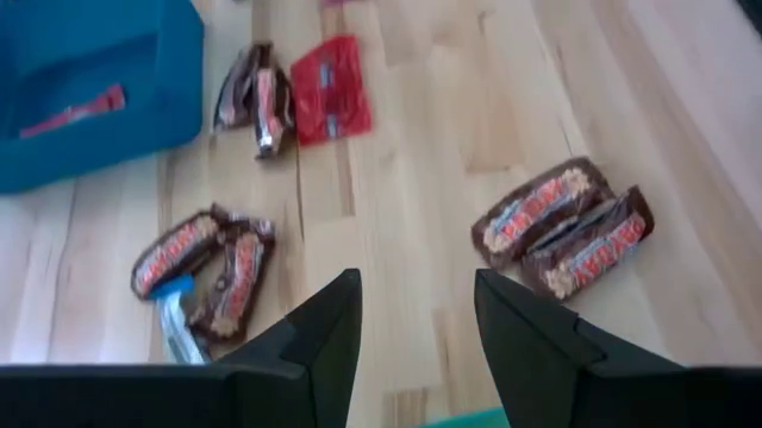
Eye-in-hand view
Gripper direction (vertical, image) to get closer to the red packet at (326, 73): up.
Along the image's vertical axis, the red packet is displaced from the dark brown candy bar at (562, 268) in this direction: up.
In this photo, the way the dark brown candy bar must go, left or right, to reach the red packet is left.
